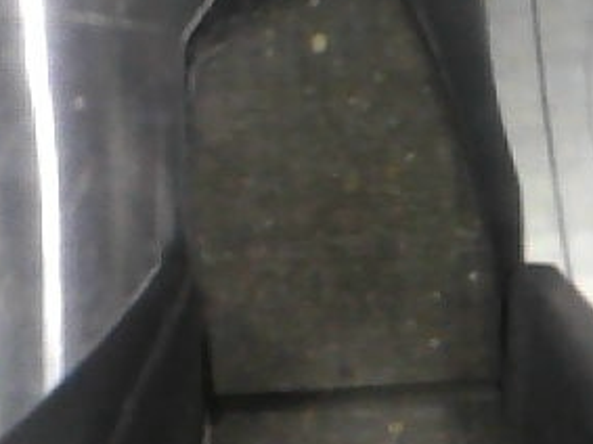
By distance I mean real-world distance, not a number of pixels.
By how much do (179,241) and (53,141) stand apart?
0.021m

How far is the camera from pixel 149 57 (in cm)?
13.1

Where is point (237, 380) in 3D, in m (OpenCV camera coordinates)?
(-0.006, 0.017, 0.115)

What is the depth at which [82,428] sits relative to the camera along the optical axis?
8.7 cm

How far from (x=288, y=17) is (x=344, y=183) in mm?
19

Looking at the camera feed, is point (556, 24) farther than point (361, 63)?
Yes

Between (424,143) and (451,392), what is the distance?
0.027m

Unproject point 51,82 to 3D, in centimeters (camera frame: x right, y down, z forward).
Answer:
(-3.1, -1.8, 13.2)

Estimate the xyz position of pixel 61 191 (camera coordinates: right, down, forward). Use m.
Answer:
(-0.030, -0.004, 0.137)

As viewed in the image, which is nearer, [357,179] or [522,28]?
[357,179]

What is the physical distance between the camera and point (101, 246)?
139 millimetres

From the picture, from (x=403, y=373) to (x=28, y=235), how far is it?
5.5 centimetres

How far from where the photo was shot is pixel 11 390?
0.145 metres

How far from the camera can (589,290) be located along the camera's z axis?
140mm

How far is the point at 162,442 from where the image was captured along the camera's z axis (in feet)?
0.312

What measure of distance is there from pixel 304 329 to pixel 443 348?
1.5 cm

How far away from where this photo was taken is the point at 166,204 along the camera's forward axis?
137 millimetres

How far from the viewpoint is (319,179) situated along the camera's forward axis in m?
0.111

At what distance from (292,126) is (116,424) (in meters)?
0.037

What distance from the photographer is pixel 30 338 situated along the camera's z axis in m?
0.143
